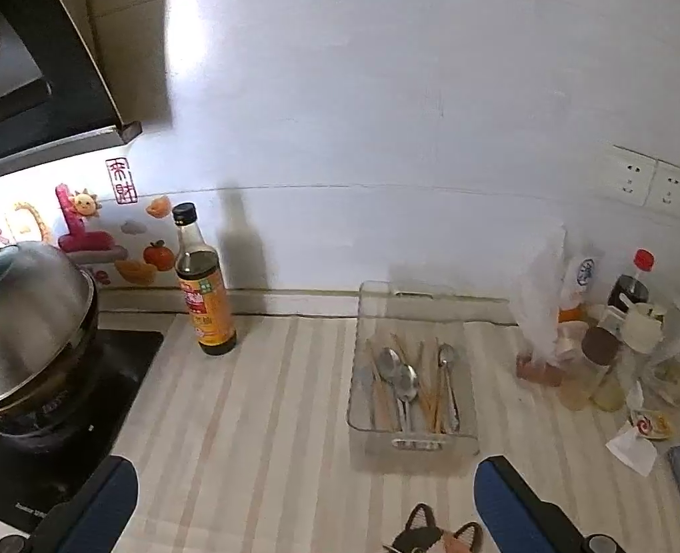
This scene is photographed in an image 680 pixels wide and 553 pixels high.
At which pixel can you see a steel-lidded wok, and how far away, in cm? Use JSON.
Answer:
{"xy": [11, 318], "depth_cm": 37.4}

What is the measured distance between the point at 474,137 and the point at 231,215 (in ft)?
1.182

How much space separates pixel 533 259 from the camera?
0.573 meters

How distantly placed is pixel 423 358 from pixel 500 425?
15.7cm

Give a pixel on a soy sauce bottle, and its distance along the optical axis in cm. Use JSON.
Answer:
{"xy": [204, 297], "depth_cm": 54.1}

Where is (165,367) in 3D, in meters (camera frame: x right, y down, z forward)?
(-0.272, 0.137, 0.584)

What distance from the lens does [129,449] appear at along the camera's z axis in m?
0.460

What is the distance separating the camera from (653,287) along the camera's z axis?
0.483 m

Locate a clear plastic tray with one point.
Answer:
(413,443)

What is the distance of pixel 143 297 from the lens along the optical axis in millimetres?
681

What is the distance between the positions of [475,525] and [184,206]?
1.740ft

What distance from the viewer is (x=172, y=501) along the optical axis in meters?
0.406

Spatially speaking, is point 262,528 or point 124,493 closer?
point 124,493

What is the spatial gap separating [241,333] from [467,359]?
36.2cm

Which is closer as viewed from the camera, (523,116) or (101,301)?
(523,116)

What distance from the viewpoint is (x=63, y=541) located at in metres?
0.058

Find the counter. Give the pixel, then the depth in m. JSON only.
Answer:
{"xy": [249, 419], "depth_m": 0.512}

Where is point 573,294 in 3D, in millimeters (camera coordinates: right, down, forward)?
(349, 14, 539)

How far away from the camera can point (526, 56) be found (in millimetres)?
422

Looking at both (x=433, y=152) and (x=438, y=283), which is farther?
(x=438, y=283)

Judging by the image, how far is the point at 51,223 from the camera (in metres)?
0.595
